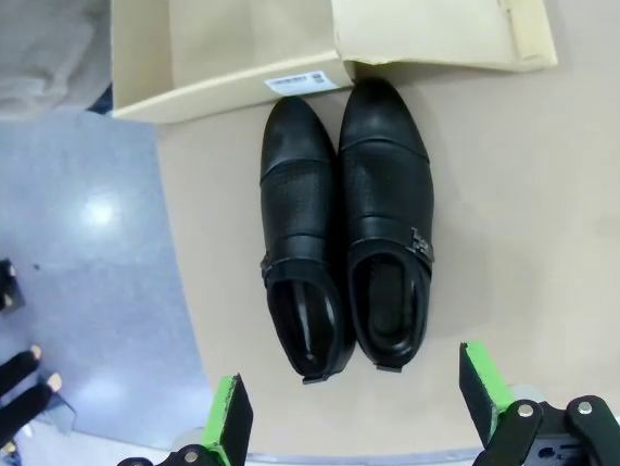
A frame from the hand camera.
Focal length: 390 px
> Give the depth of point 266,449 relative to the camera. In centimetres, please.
approximately 49.2 cm
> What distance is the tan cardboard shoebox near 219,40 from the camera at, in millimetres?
approximately 407 mm
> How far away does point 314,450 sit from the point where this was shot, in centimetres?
approximately 47.6 cm
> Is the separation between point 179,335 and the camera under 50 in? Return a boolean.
false
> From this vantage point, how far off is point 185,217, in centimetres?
approximately 45.4 cm
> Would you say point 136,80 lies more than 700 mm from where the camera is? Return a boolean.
false
